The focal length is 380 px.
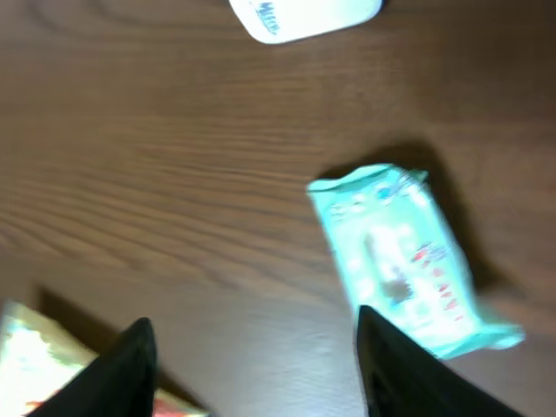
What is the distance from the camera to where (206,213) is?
11.73 inches

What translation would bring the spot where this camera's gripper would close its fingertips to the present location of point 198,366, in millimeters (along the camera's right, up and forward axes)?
(-56, -94, 205)

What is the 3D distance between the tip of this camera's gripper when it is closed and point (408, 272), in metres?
0.14

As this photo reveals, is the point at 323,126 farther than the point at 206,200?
No

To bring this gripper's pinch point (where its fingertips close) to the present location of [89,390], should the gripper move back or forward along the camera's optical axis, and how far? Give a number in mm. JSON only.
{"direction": "back", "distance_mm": 35}

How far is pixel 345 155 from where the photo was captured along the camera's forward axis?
263 mm

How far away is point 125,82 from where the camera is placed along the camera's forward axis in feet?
1.07

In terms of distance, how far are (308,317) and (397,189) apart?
113 mm

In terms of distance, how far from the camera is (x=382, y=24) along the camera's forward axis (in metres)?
0.26

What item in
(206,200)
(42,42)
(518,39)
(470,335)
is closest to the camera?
(470,335)

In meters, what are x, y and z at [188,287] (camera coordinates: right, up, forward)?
(-0.074, -0.065, 0.303)

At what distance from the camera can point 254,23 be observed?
247mm

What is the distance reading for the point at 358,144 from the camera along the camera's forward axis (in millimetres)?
260

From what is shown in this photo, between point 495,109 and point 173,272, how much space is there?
255 millimetres

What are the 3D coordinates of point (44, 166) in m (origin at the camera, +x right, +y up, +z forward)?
(-0.238, 0.043, 0.362)

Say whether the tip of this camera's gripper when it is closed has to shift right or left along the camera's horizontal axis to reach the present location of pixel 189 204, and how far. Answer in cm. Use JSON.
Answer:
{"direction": "left", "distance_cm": 6.4}

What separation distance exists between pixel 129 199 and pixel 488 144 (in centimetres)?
27.5

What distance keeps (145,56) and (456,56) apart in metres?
0.24

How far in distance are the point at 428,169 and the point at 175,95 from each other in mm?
204

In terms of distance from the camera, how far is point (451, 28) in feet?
0.79

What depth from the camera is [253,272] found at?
284 mm

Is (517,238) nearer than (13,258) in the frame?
Yes

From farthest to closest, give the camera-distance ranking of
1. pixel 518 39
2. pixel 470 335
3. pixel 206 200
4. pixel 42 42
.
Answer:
pixel 42 42, pixel 206 200, pixel 518 39, pixel 470 335

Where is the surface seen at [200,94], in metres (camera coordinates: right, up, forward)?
(-0.063, 0.093, 0.301)

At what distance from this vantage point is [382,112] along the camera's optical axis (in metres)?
0.26

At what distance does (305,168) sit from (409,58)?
0.10 metres
